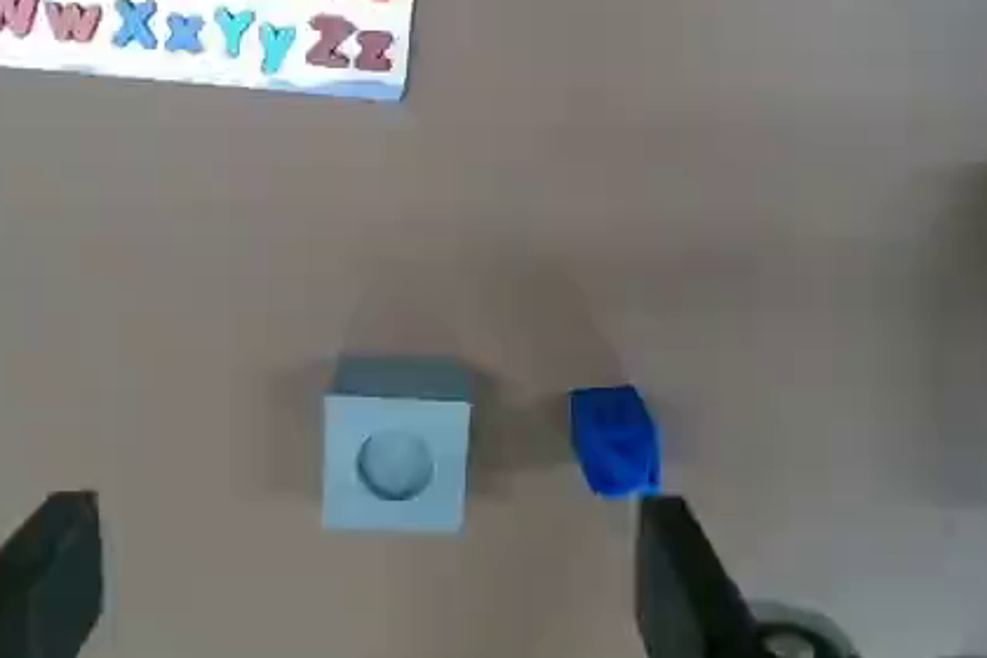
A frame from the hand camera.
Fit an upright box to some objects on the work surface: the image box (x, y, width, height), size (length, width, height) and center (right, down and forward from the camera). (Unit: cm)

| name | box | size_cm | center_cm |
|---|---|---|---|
| light blue cube | [324, 357, 148, 176] | [9.6, 8.9, 7.5] | [-6.4, 7.2, 62.7] |

